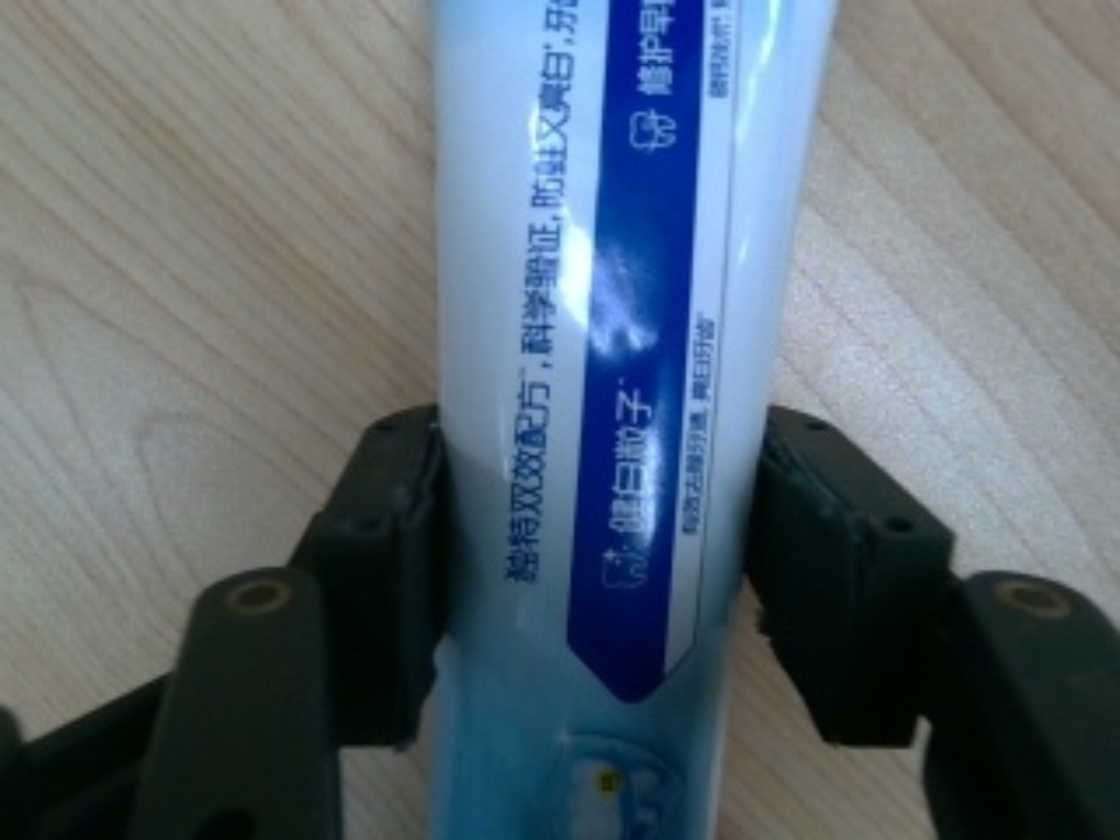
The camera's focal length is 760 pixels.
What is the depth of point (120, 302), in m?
0.115
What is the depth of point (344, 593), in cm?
6.9
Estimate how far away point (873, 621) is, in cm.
6.8
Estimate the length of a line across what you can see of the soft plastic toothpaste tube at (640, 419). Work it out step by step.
Actual size ~ 3.4 cm
Edge pixels: (444, 419), (762, 420)
Size in pixels = sqrt((762 - 444)**2 + (420 - 419)**2) = 318 px
